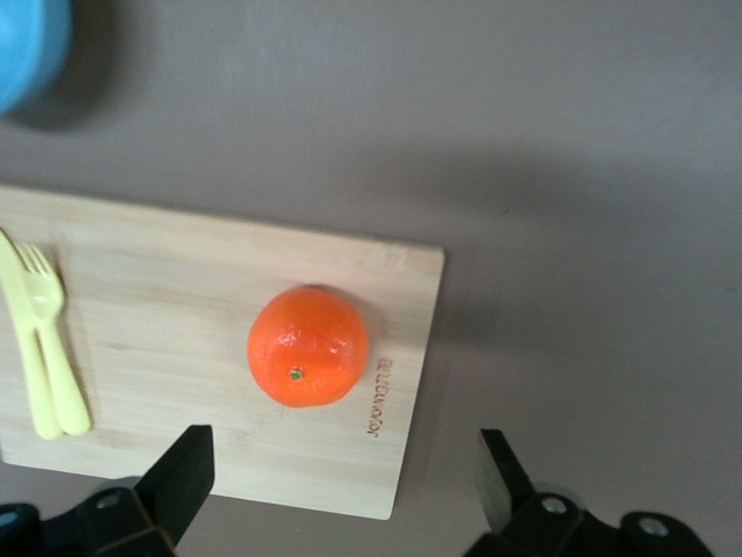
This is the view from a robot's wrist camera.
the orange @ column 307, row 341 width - 3 inches
